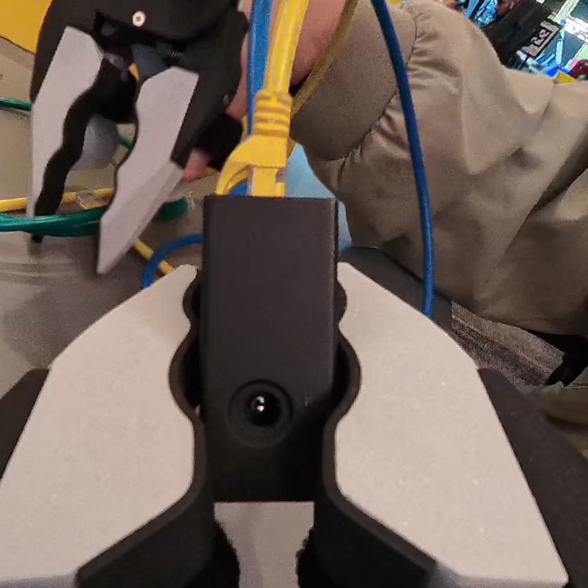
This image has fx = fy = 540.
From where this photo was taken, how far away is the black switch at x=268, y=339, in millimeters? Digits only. 94
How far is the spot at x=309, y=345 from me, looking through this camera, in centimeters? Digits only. 9.4
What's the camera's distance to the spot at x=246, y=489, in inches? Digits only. 3.7
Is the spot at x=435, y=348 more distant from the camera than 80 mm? Yes.
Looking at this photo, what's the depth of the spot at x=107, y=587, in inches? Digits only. 2.4
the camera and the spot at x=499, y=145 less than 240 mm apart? No.
